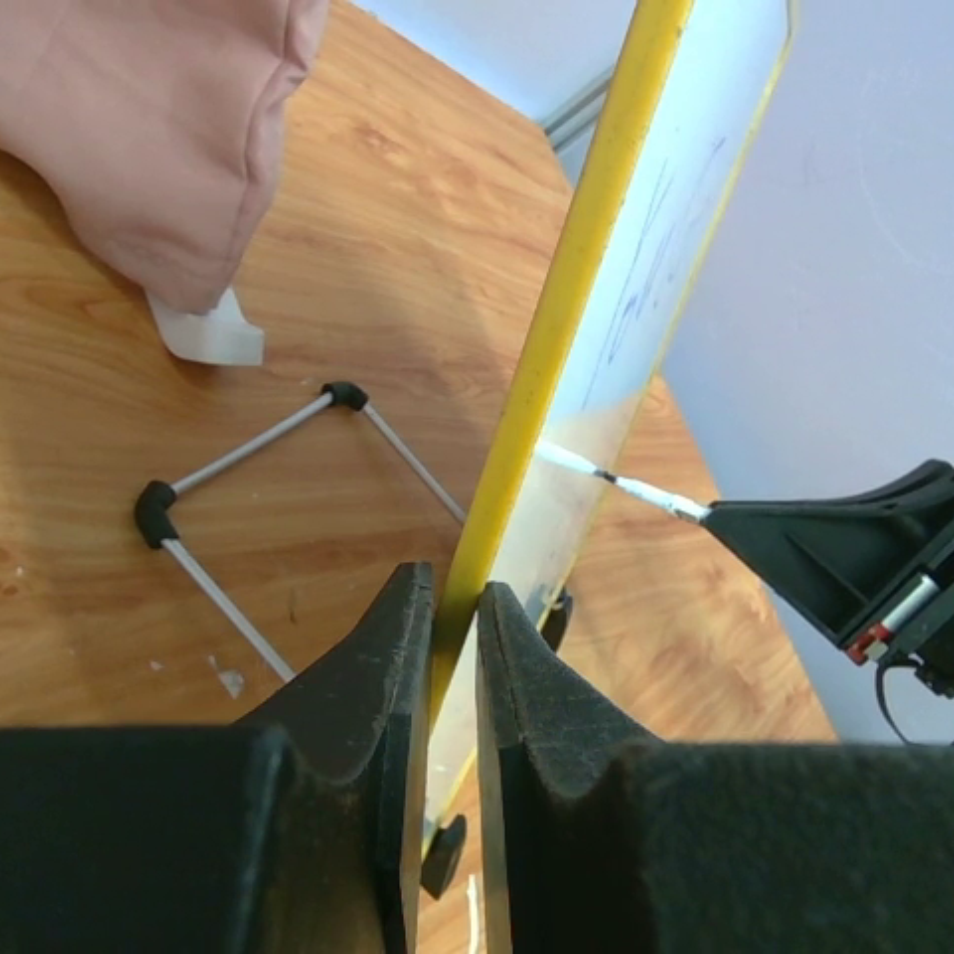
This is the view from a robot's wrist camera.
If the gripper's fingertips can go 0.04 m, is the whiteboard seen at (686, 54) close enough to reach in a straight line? No.
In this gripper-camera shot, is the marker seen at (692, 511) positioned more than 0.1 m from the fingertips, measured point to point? Yes.
